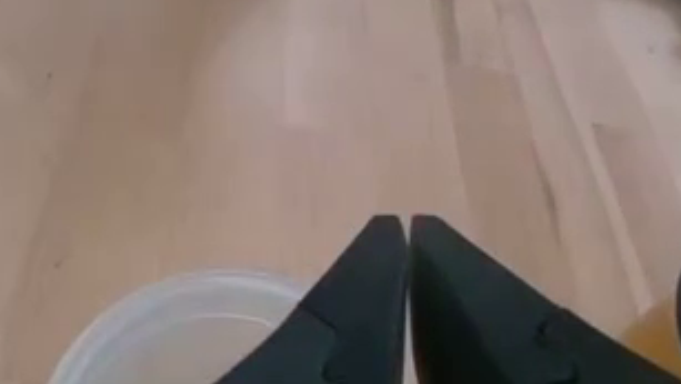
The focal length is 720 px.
Query: please estimate depth for the spot at <5, 280>
In millimetres, please.
Result: About 251 millimetres
Query: What distance separates the spot at <429, 32> from the camera in millimetres?
Result: About 433 millimetres
Query: Distance from the spot at <151, 29> to the spot at <633, 334> in millimetres?
Result: About 255 millimetres
Query: What's the distance to the spot at <382, 205> from the camera position in millimetres?
Result: About 333 millimetres
Query: The spot at <151, 29> — depth in millimetres?
Result: About 353 millimetres
